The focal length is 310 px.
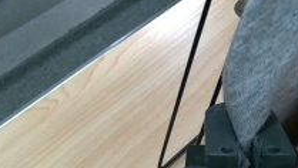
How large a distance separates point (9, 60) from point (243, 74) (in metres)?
1.366

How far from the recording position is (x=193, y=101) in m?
0.313

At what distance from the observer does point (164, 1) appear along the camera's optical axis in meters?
1.377

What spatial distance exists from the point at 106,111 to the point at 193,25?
152mm

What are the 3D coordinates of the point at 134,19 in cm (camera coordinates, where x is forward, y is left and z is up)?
(134.3, 5.2, 26.8)

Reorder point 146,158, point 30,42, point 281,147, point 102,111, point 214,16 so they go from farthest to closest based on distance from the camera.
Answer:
point 30,42 → point 214,16 → point 102,111 → point 146,158 → point 281,147

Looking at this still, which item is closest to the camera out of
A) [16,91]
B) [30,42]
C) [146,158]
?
[146,158]

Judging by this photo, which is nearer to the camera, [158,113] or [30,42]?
[158,113]

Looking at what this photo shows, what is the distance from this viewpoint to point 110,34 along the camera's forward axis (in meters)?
1.307

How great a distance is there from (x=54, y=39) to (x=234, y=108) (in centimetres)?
133.9

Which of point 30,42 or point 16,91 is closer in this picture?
point 16,91

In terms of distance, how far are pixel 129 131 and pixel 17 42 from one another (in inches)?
47.69

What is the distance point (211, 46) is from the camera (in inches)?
14.00

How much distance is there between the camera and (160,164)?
26.6cm

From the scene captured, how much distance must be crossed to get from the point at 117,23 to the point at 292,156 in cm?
130.9

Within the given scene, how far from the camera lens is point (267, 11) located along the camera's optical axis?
7.8cm

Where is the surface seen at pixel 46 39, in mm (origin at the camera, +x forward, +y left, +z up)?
(1363, 405, 178)

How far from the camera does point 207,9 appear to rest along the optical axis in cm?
19.0

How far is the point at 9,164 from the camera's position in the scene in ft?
1.031

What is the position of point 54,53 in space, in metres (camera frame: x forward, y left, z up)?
(1.300, 0.357, 0.116)

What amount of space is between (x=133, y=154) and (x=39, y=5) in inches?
54.38

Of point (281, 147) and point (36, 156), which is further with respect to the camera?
point (36, 156)

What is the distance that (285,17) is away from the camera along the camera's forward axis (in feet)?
0.260
